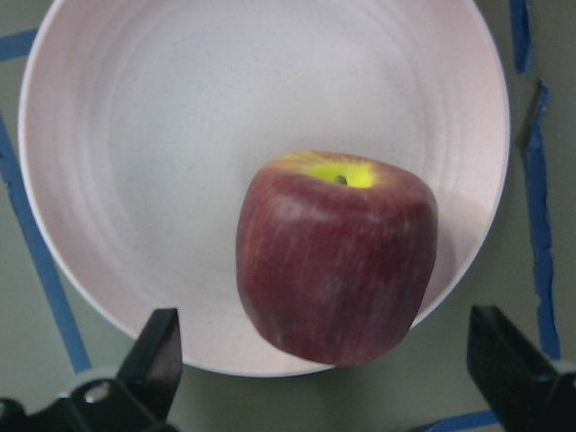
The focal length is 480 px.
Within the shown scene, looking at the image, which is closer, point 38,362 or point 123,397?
point 123,397

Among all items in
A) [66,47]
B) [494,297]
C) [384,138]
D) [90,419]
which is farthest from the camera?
[494,297]

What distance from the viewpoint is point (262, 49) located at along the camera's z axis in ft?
0.67

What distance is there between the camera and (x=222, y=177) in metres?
0.22

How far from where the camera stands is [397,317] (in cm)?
16.1

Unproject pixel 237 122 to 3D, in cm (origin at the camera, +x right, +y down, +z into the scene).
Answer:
(-2.2, -4.1, 21.2)

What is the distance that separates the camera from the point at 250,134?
8.39 inches

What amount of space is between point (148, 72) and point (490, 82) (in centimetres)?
14.0

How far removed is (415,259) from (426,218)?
0.01 meters

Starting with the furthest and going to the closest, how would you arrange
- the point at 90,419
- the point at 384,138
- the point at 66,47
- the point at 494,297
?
the point at 494,297 > the point at 384,138 > the point at 66,47 > the point at 90,419

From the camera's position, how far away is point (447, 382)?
254mm

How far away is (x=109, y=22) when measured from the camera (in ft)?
0.62

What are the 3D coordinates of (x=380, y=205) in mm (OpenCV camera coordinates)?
(29, -3, 152)

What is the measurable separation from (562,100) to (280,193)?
14.4 centimetres

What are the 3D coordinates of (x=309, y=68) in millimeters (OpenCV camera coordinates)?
(9, -64, 205)

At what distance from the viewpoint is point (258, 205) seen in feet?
0.54

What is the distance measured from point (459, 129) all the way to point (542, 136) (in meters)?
0.05

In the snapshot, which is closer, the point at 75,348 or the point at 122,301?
the point at 122,301

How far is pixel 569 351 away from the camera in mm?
249

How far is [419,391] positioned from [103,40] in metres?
0.23

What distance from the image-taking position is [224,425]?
0.855 ft

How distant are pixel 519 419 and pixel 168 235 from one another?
0.528ft

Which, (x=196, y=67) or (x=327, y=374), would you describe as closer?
(x=196, y=67)
